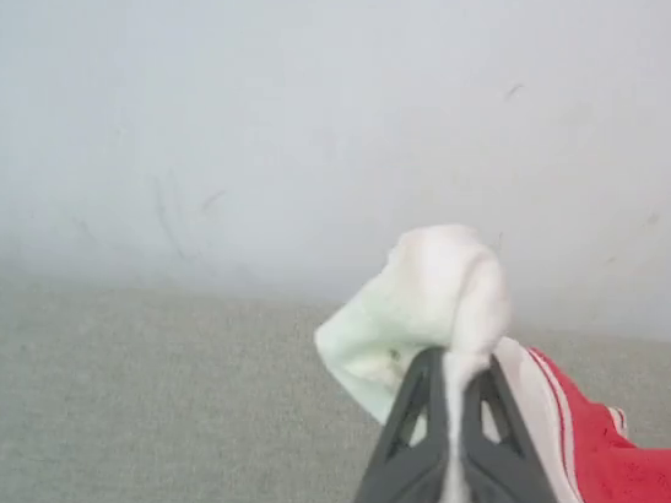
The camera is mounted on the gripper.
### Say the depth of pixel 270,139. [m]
about 0.456 m

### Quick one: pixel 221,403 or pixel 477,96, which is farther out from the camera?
pixel 477,96

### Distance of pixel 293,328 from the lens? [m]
about 0.371 m

